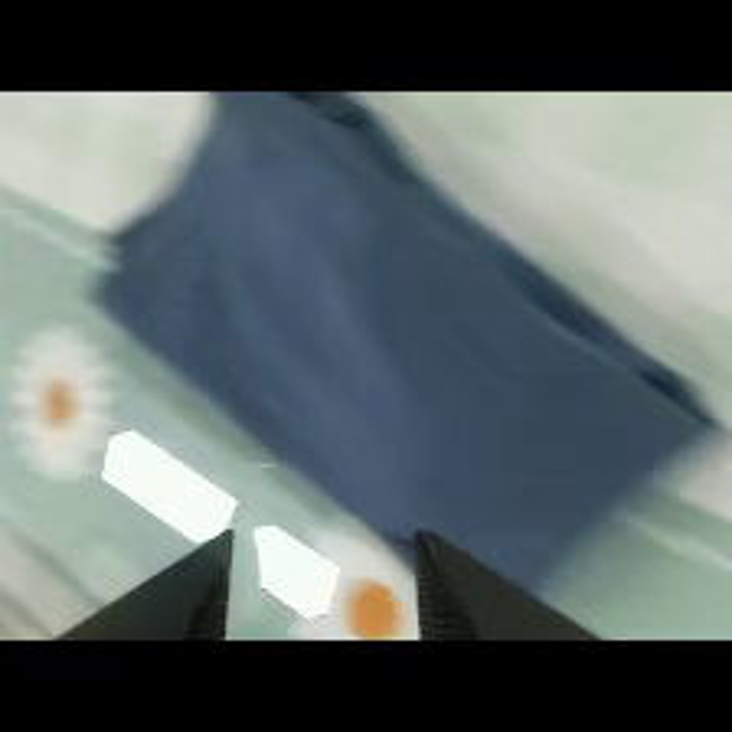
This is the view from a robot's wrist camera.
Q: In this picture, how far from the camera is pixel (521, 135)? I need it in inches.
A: Estimated at 13.2 in.
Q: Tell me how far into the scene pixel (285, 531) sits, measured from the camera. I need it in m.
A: Roughly 0.463 m from the viewpoint.
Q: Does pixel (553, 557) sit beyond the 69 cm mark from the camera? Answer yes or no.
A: no
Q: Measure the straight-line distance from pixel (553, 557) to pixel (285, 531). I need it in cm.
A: Around 17.1 cm.
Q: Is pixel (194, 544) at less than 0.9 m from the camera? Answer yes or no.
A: yes
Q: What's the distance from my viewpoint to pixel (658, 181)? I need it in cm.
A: About 30.6 cm from the camera.
